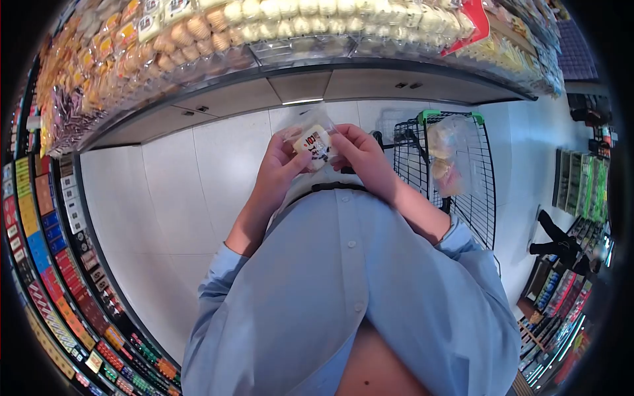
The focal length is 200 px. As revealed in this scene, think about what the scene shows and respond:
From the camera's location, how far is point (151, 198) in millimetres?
1348

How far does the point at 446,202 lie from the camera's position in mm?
1054

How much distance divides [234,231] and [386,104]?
1.303 m

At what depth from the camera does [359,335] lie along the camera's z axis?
0.532ft

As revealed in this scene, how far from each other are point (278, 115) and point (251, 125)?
20.4 centimetres

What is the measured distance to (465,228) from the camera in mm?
302

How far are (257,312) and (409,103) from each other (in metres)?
1.504

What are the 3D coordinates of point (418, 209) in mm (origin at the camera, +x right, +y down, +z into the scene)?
(179, 26, 317)

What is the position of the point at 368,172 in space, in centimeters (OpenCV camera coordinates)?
(8.9, -3.5, 32.4)

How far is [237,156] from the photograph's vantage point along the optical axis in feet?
4.433

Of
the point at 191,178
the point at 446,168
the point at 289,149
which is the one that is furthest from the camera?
the point at 191,178

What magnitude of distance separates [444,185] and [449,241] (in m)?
0.721

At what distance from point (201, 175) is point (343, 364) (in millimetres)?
1491

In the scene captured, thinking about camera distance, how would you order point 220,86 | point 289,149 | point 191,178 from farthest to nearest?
point 191,178
point 220,86
point 289,149

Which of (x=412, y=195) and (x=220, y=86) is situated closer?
(x=412, y=195)

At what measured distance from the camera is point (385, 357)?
13.6 centimetres

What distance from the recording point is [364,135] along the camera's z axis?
12.82 inches

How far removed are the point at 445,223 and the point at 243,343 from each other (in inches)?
14.40

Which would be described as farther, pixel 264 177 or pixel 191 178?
pixel 191 178

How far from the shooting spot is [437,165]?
0.865m

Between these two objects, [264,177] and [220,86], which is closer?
[264,177]

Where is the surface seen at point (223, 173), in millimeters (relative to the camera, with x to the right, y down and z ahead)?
(-655, -150, 1355)

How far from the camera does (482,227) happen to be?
0.750 meters
